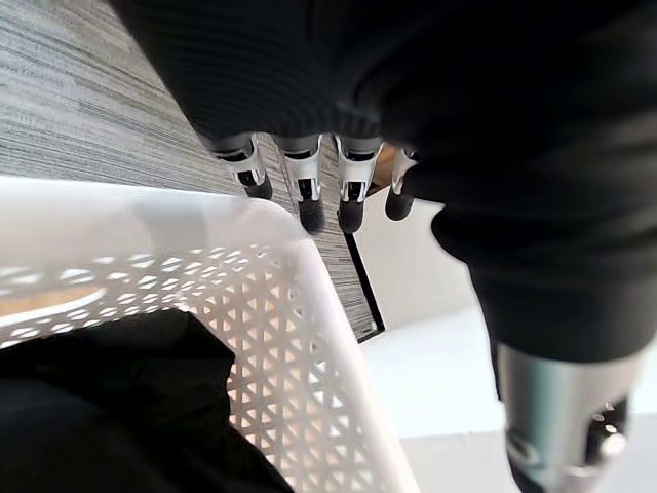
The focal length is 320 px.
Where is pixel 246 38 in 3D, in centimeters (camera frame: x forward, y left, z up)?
(6.2, 1.7, 4.4)

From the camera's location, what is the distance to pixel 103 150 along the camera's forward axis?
59.6cm

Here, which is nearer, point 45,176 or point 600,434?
point 600,434

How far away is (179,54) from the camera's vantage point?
6.8 centimetres

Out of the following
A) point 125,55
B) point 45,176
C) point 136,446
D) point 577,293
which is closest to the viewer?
point 577,293

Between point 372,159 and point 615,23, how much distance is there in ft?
0.363

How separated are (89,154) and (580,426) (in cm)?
74.2

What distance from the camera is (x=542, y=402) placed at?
68mm

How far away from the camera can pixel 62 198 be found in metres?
0.082

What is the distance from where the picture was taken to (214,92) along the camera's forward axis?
8.0 cm

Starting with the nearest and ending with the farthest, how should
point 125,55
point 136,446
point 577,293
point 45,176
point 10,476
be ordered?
point 577,293 → point 10,476 → point 136,446 → point 45,176 → point 125,55

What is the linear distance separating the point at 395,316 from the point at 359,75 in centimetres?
122.3

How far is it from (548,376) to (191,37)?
9.8 centimetres

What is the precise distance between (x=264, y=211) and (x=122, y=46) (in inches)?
32.97

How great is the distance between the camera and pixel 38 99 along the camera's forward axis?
52.9cm

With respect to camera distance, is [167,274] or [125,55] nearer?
[167,274]

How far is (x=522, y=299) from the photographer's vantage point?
6.2 centimetres

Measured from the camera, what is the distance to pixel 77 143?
56.2cm

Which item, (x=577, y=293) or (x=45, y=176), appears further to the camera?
(x=45, y=176)

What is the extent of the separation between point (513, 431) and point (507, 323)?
1.21 inches

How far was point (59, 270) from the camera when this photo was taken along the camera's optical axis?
9.0 centimetres

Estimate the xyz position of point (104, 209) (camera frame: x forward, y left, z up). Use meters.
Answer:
(0.089, 0.064, 0.016)

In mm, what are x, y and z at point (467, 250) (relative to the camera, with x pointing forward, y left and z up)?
(66, -27, 3)
